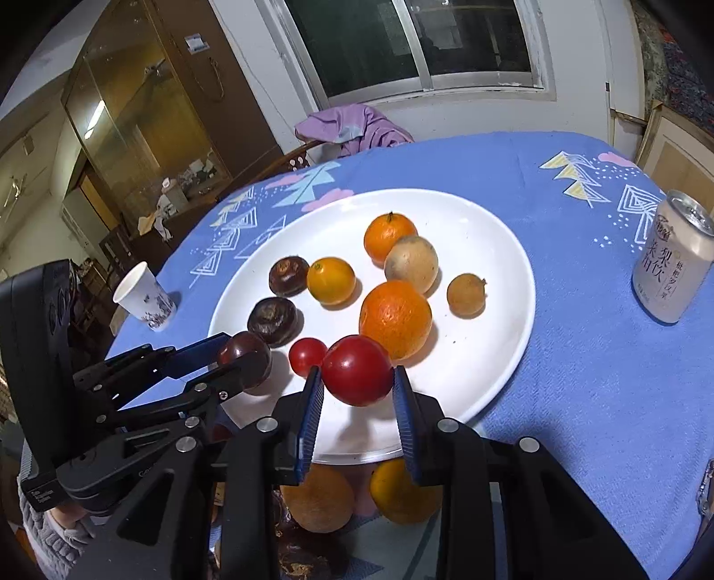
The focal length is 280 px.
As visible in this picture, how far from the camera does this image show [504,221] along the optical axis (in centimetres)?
23.6

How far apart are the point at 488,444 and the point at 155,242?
168.1 cm

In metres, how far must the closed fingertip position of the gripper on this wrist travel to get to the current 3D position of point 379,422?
0.04

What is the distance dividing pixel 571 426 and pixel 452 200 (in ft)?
0.67

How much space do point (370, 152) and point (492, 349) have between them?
41.3 cm

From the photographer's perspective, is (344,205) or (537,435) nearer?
(537,435)

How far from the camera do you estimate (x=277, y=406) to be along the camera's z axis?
89mm

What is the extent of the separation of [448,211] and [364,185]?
172 millimetres

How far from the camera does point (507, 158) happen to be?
1.008ft

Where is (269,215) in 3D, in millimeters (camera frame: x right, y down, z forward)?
(-143, -143, 409)

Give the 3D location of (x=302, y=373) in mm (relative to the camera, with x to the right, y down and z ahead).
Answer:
(-36, 45, 173)

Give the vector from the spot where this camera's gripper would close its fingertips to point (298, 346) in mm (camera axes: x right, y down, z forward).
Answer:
(-40, -9, 46)

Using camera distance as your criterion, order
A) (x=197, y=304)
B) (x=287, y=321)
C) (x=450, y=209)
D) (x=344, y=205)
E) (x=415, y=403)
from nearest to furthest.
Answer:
(x=415, y=403)
(x=287, y=321)
(x=450, y=209)
(x=344, y=205)
(x=197, y=304)

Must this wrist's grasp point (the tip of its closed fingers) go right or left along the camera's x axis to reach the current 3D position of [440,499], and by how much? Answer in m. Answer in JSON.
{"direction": "right", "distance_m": 0.037}

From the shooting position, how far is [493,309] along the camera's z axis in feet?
0.55

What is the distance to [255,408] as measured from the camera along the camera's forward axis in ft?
0.55

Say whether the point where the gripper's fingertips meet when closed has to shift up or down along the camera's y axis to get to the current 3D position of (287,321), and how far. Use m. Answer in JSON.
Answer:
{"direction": "up", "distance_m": 0.024}

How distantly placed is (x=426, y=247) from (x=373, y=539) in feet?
0.62

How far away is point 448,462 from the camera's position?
2.54 inches

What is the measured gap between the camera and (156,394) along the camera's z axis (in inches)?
9.35

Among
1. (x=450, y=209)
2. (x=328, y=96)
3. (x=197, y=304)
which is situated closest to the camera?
(x=450, y=209)

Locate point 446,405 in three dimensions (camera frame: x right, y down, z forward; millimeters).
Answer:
(47, 54, 135)

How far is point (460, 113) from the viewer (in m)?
0.91

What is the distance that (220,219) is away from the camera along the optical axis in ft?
1.63

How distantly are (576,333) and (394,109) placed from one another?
4.025 feet

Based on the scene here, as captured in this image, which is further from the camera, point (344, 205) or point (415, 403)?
point (344, 205)
